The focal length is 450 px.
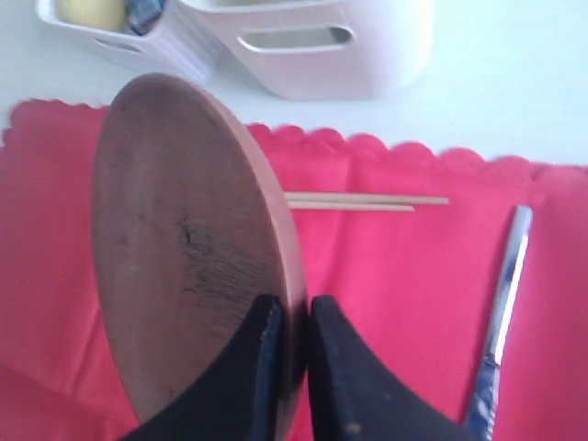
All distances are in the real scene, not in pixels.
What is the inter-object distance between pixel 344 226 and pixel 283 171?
75 millimetres

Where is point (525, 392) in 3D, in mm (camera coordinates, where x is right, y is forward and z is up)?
(153, 300, -125)

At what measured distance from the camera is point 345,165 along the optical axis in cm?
37.8

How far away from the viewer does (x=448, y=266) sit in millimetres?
334

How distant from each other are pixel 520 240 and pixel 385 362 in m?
0.13

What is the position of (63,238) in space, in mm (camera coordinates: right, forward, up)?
(-230, 460, -36)

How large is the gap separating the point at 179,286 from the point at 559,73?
0.33 metres

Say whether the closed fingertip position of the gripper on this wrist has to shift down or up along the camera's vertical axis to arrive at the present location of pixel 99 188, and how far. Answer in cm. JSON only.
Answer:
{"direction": "up", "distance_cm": 3.9}

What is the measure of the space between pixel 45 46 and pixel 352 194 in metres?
0.43

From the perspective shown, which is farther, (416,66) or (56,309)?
(56,309)

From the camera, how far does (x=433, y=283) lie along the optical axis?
1.098ft

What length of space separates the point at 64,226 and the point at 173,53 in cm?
21.0

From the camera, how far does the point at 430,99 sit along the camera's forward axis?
37.1cm

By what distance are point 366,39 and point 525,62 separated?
14.8 cm

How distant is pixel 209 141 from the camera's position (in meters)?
0.14

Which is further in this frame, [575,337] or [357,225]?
[357,225]

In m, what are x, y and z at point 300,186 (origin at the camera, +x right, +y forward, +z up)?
(0.008, 0.387, 0.013)

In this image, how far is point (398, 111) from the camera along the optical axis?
378 mm

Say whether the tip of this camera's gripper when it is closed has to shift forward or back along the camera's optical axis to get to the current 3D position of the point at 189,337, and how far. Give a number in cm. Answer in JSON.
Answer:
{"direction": "forward", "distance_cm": 3.6}

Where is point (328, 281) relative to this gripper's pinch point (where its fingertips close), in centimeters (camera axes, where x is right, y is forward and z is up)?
(2.8, 24.3, -3.0)

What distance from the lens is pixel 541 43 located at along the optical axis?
35.2 centimetres

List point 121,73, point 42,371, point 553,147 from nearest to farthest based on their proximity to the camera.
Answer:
point 553,147 < point 42,371 < point 121,73

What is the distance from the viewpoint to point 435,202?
13.59 inches

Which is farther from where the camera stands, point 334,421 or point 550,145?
point 550,145

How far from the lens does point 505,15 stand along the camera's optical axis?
0.37 meters

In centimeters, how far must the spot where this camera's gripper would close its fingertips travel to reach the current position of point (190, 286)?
5.2

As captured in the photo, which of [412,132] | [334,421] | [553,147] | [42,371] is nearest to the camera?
[334,421]
